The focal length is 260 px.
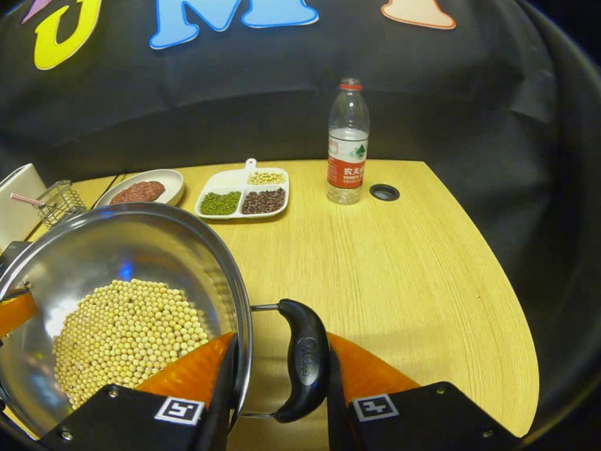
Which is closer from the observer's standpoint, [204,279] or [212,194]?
[204,279]

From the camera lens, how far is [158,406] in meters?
0.051

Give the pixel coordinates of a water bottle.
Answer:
(348, 141)

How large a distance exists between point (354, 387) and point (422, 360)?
0.579ft

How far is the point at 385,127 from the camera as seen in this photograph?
0.476m

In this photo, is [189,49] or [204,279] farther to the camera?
[189,49]

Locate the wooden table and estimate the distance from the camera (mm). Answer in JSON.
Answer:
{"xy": [398, 280], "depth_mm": 283}

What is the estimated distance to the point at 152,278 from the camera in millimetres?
198

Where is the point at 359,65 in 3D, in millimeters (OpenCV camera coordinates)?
(121, -343, 387)

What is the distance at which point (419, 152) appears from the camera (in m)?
0.510

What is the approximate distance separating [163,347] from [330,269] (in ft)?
0.693

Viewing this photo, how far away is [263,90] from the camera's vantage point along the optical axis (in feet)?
1.419

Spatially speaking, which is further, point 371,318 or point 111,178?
point 111,178

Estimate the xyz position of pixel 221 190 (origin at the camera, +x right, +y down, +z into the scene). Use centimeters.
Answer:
(-14.3, -7.4, 44.4)

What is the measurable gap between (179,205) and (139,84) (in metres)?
0.337

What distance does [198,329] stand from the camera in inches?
6.57

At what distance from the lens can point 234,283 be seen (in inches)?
5.20

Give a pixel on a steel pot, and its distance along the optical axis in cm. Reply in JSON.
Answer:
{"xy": [128, 244], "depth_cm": 19.4}

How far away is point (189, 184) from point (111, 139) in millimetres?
285

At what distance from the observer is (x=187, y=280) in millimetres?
188
